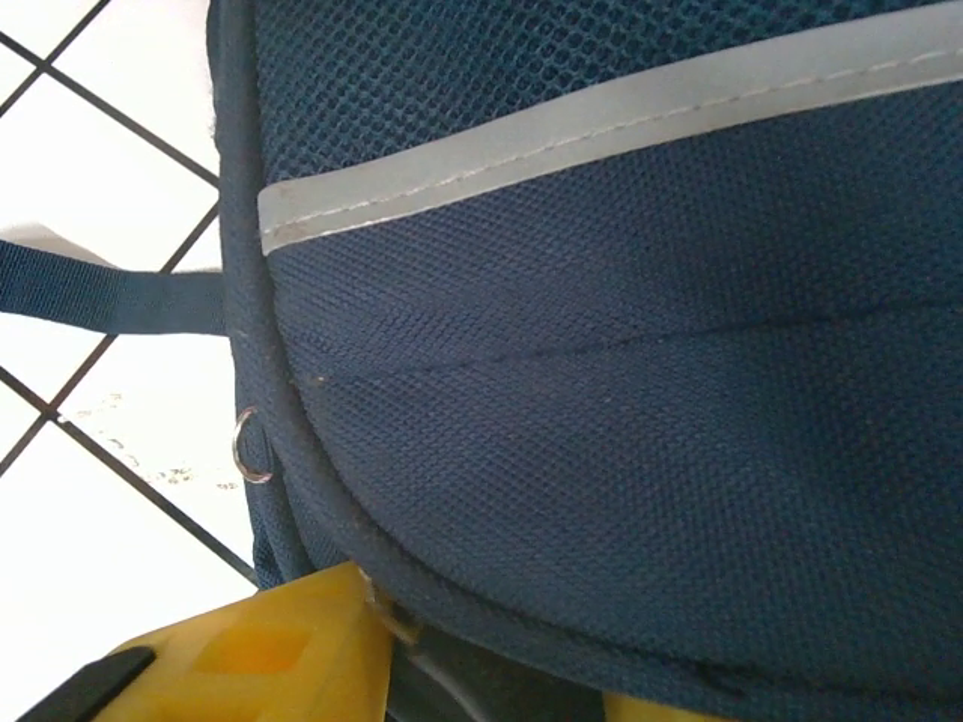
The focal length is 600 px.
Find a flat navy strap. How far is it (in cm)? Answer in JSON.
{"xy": [104, 295], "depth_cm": 20.9}
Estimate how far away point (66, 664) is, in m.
0.186
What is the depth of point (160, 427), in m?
0.201
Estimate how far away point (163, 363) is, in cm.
20.6
